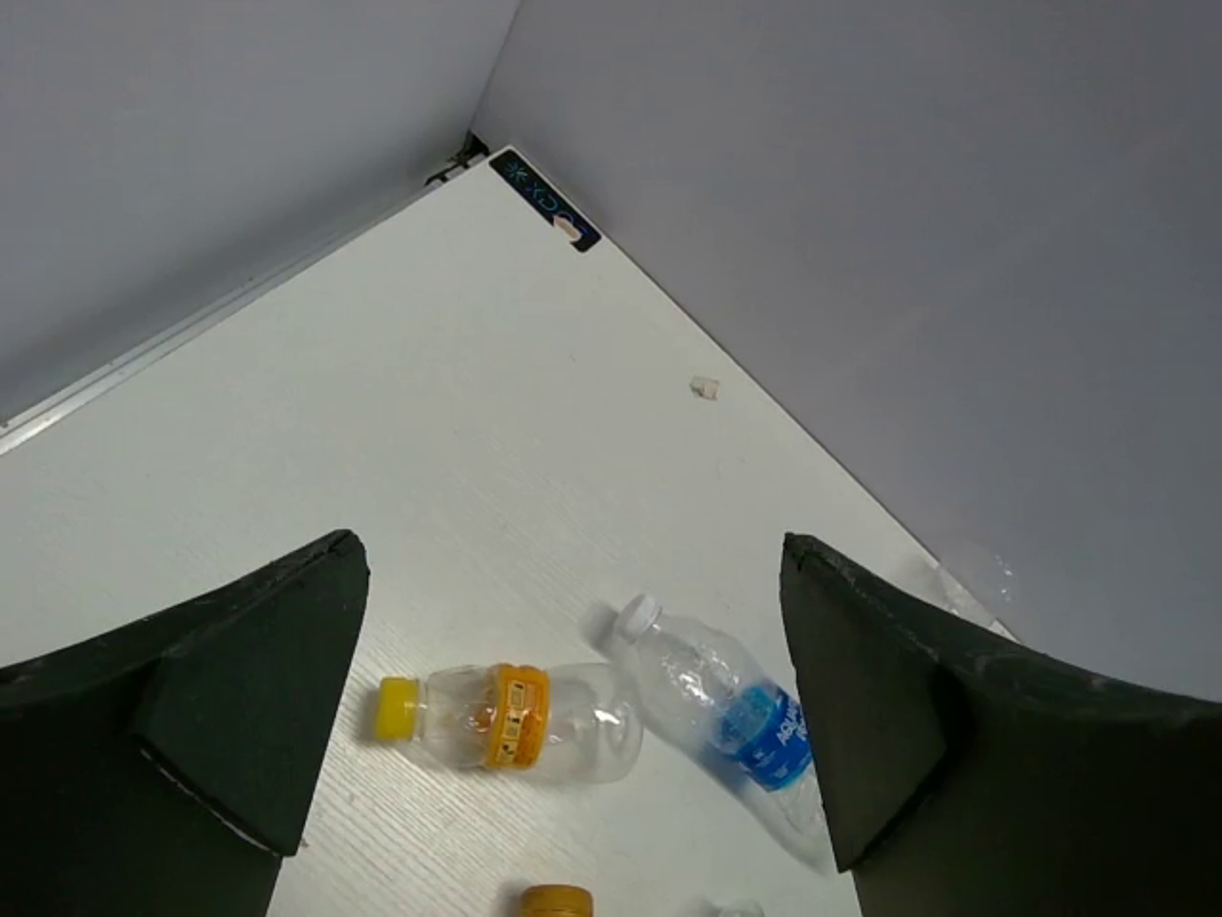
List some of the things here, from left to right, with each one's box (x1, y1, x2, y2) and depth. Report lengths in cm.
- plastic bottle: [374, 663, 643, 783]; 43.2 cm
- black sticker strip: [491, 151, 601, 252]; 63.5 cm
- plastic bottle: [615, 594, 827, 850]; 47.5 cm

